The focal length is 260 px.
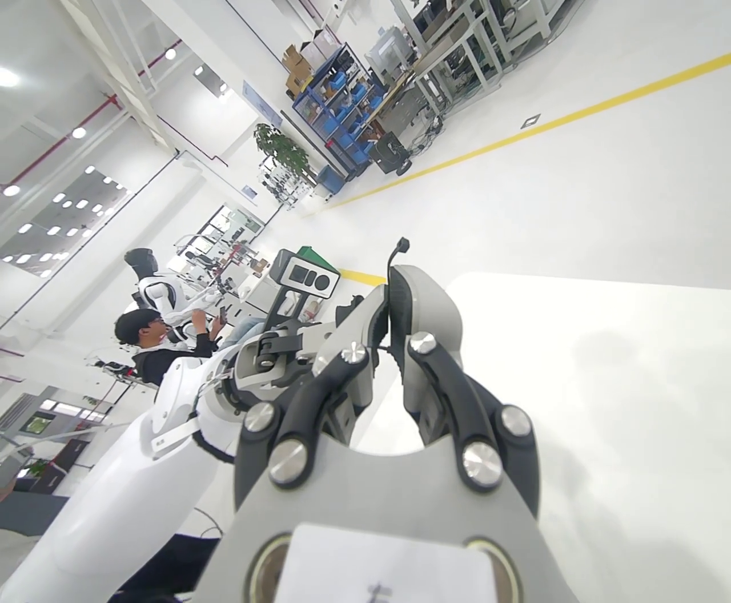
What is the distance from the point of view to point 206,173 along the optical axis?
227.99 inches

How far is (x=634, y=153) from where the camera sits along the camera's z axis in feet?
4.184

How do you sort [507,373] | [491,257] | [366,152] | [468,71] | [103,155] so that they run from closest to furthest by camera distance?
[507,373] → [491,257] → [468,71] → [366,152] → [103,155]

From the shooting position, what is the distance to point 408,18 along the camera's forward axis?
3.301 meters

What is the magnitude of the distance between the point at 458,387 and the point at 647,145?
73.49 inches

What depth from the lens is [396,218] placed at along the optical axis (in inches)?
107.30

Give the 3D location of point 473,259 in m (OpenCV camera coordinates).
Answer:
(0.543, -0.141, 1.602)

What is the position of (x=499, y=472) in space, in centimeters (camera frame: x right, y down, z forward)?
(2.4, 4.1, 5.5)

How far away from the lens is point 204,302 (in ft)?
7.271

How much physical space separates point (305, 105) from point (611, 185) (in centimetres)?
473.9

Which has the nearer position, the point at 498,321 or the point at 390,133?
the point at 498,321

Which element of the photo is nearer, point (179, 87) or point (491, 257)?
point (491, 257)

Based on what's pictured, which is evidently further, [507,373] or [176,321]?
[176,321]

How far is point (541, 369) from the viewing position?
34.6 centimetres

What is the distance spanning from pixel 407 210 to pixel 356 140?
8.903 feet

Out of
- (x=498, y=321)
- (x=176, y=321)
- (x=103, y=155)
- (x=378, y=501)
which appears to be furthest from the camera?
(x=103, y=155)

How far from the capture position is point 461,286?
54.0cm

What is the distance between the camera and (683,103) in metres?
1.251

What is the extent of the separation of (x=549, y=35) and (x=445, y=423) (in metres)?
4.141

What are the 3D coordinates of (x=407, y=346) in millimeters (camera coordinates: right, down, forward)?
(7, 22, 88)

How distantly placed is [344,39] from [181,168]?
14.273 ft

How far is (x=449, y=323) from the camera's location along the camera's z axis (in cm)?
9.9

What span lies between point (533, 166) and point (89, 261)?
25.011 feet
